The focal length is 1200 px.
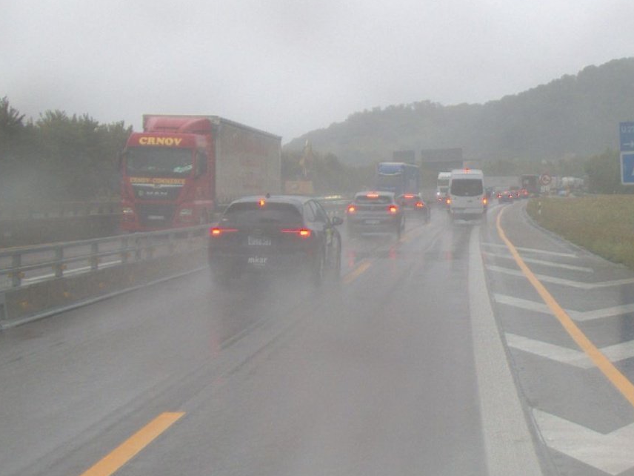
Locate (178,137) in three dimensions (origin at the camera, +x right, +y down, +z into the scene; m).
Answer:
(-4.64, -3.27, 41.45)

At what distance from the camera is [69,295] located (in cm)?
1589

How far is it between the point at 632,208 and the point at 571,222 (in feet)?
4.89

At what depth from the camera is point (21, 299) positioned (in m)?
14.5

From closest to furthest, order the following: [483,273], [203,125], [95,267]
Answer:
[95,267], [483,273], [203,125]

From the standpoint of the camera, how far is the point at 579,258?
28.1m

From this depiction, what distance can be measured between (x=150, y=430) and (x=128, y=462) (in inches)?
36.5

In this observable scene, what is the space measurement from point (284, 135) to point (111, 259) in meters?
2.99

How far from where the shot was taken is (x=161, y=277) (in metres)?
20.7

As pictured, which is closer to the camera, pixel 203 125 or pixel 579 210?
pixel 579 210

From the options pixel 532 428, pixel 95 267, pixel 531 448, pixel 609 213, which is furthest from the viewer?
pixel 609 213

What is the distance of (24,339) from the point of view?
14.5 metres

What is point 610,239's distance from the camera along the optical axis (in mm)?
28044

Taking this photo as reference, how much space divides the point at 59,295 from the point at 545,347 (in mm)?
15181

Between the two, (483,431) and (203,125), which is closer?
(483,431)

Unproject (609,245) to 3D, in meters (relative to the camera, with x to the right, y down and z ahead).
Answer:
(6.95, 0.19, 28.00)

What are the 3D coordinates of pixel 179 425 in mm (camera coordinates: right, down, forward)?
(-885, 1161, 8079)

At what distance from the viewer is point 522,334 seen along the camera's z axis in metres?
28.3

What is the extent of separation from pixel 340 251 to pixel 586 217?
11894 mm

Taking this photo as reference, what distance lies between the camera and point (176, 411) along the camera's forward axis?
8.52 m

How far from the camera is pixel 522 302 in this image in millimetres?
28378

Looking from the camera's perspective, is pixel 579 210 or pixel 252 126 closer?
pixel 252 126

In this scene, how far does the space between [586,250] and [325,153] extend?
12.1 metres
